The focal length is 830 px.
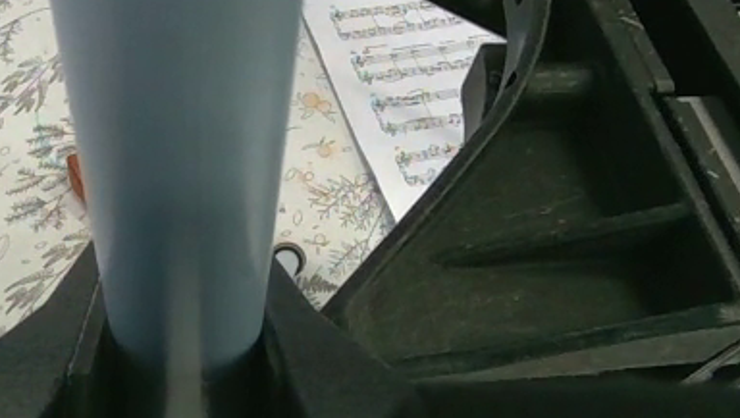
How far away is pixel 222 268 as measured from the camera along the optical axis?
3.09 inches

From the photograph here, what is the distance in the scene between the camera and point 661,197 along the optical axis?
177 millimetres

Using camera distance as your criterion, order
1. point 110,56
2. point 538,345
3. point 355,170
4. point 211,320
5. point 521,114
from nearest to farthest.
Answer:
point 110,56 → point 211,320 → point 538,345 → point 521,114 → point 355,170

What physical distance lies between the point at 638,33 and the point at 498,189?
0.05 m

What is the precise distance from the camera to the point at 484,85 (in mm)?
229

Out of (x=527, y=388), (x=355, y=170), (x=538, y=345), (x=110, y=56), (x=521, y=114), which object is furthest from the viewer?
(x=355, y=170)

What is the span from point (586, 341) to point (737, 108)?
0.200 ft

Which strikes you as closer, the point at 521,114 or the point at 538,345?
the point at 538,345

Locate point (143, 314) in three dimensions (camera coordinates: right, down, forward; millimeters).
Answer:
(-23, 11, 83)

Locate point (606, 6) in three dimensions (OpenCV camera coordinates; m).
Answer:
(0.052, -0.046, 0.196)

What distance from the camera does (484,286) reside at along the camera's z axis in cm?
17.0

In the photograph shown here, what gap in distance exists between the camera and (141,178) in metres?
0.07

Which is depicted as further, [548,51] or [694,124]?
[548,51]

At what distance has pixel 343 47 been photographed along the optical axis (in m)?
0.58

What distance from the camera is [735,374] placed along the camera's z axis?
173 mm

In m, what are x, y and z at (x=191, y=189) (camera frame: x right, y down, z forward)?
(-0.015, -0.002, 0.068)

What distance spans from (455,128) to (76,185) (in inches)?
9.61

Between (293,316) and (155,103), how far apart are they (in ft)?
0.15

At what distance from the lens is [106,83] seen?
59 mm

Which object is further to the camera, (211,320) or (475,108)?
(475,108)

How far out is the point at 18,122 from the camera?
0.50 meters

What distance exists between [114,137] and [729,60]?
0.514ft

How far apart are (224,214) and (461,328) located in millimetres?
99
